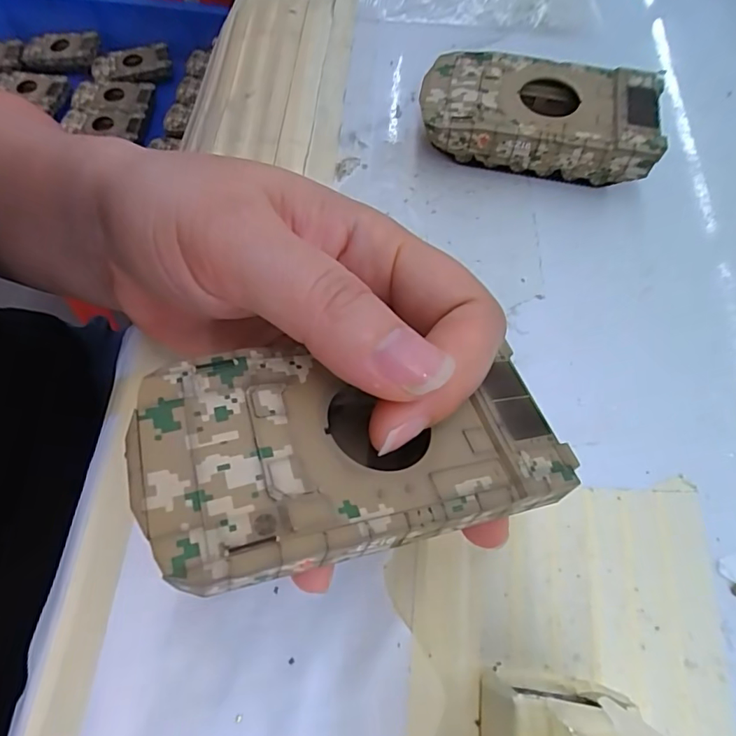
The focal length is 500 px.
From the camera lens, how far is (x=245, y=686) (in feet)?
0.464

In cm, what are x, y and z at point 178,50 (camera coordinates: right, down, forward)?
(-24.7, -41.2, 65.5)

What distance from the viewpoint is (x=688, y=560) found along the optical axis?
0.159 metres

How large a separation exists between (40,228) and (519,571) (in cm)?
20.1

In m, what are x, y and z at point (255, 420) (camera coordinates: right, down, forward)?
(-0.024, 0.011, 0.108)

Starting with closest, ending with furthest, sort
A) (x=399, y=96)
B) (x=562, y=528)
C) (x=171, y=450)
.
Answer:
(x=171, y=450), (x=562, y=528), (x=399, y=96)

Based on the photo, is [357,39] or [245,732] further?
[357,39]

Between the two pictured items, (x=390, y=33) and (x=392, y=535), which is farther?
(x=390, y=33)

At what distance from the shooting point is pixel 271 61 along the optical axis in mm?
238

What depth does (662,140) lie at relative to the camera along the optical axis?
0.652 feet

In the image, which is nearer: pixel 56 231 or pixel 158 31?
pixel 56 231

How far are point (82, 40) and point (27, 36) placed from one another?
9.1 cm

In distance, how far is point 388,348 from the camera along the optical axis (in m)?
0.102

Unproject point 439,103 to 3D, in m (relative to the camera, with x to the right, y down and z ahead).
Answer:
(0.030, -0.111, 0.212)

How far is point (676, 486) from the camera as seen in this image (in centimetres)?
16.8

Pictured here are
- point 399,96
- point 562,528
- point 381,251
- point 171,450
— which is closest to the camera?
point 171,450

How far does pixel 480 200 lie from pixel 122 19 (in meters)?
0.654

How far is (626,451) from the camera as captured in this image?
0.174m

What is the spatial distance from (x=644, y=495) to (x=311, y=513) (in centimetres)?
12.4

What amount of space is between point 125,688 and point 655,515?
168 millimetres

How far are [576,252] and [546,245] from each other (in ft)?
0.043

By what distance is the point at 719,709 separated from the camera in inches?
5.61

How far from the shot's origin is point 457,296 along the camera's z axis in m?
0.122
